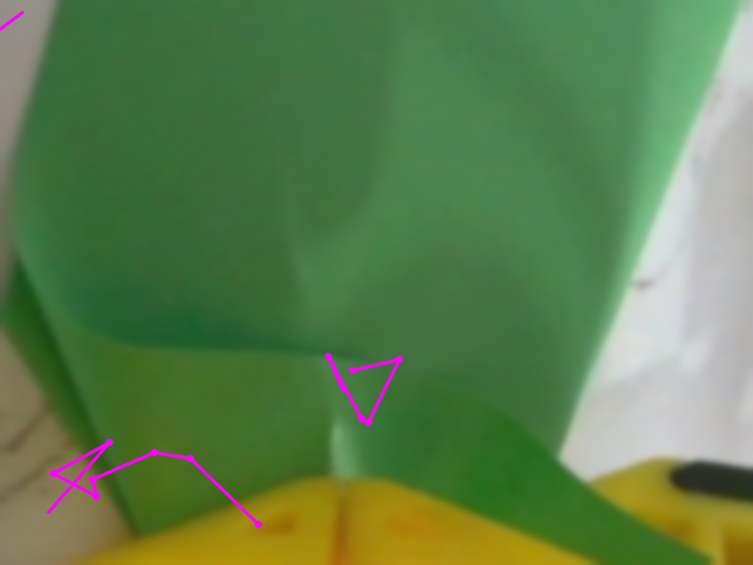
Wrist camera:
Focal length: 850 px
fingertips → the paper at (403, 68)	5 cm
